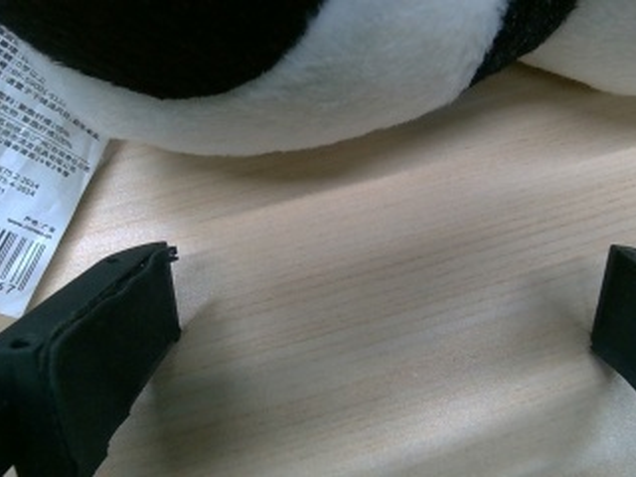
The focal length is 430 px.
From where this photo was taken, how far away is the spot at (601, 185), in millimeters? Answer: 112
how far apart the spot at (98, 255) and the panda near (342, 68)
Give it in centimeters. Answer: 8.2
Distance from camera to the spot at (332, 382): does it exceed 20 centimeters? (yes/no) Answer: no
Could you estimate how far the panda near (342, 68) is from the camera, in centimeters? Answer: 6.0
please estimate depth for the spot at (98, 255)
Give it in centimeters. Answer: 11.1
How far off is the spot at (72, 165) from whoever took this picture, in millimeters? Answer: 109
